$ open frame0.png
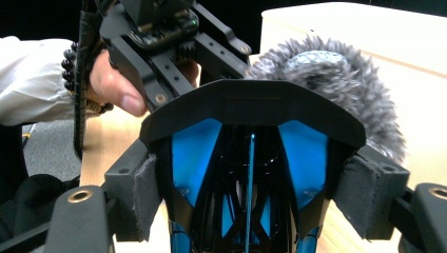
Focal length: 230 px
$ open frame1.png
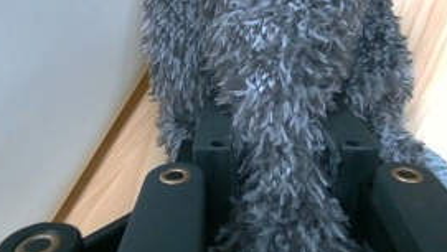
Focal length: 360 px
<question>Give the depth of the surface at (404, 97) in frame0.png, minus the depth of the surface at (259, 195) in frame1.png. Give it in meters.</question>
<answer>0.10 m</answer>
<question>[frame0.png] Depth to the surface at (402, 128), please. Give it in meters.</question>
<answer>Roughly 0.19 m</answer>
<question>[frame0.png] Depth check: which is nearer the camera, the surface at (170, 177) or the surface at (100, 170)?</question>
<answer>The surface at (170, 177)</answer>
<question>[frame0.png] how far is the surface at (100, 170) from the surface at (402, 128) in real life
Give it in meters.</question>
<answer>Roughly 0.31 m</answer>
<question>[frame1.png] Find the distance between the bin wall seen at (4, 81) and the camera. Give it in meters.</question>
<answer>Roughly 0.10 m</answer>
